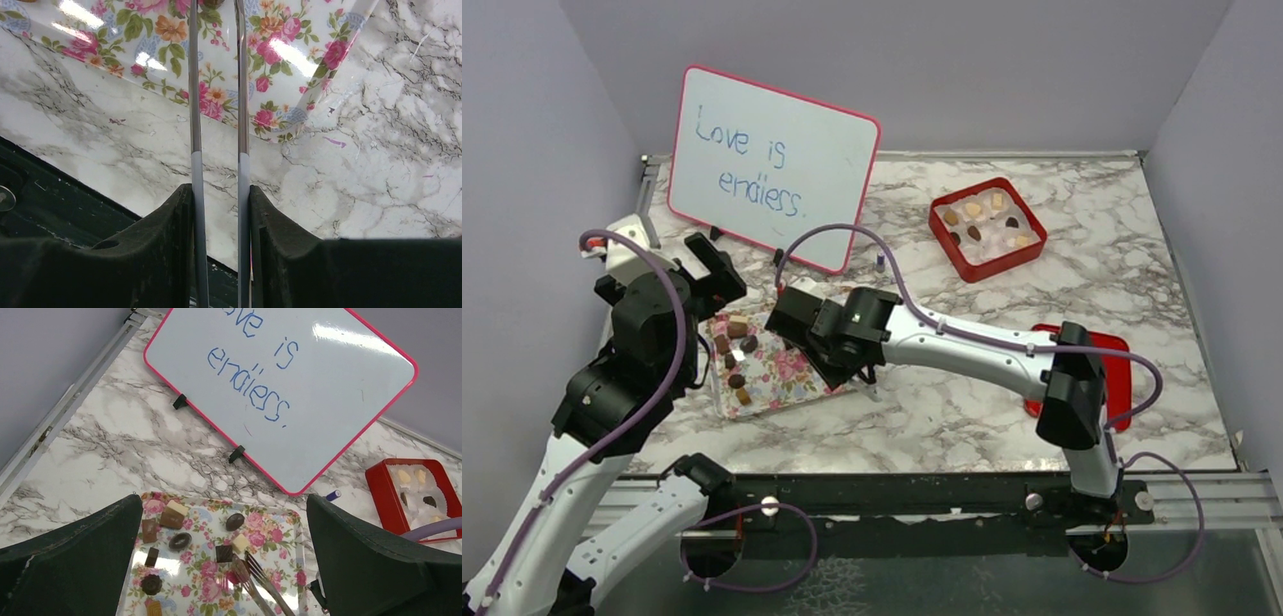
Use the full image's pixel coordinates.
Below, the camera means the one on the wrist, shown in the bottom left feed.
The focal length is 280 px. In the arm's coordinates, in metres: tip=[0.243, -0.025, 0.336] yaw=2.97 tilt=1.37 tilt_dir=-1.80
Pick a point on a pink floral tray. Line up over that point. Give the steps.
Pink floral tray: at (209, 568)
Going straight down, the gripper lands at: (166, 573)
Offset right in the image ≈ 0.066 m
Offset up in the image ≈ 0.009 m
Image right, in the arm's axes = (cos(yaw), sin(yaw)) = (cos(2.97), sin(2.97)) = (-0.985, 0.171)
Image up, in the arm's axes = (-sin(yaw), cos(yaw)) = (-0.171, -0.985)
Move = offset right × image right + offset up × image up = 0.066 × (-0.985, 0.171) + 0.009 × (-0.171, -0.985) = (-0.067, 0.002) m
Target = tip + move = (0.243, -0.025) + (-0.067, 0.002) = (0.176, -0.023) m
Length of the move = √((-0.067)² + 0.002²) = 0.067 m
Already lined up (within 0.02 m)? 0.067 ≥ 0.02, so no
